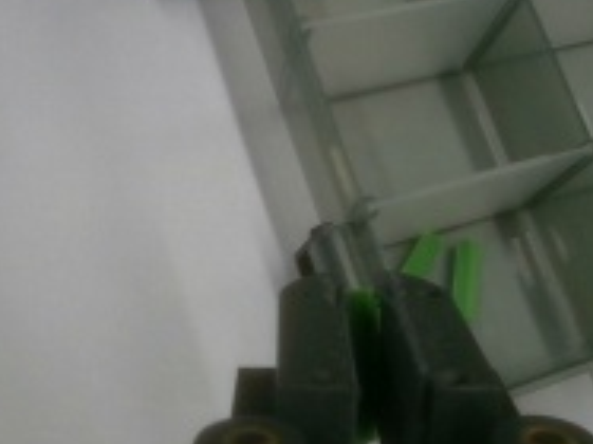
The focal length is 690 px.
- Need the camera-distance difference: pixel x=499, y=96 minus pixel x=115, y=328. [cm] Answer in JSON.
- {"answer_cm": 2.9}
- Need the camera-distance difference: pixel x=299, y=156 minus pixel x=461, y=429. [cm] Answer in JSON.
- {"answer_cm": 12.7}
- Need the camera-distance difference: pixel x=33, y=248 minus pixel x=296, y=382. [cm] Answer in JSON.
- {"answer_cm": 11.2}
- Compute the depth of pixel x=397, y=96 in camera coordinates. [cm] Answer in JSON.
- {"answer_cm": 21.7}
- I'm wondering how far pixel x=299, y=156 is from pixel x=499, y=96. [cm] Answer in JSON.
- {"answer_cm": 6.4}
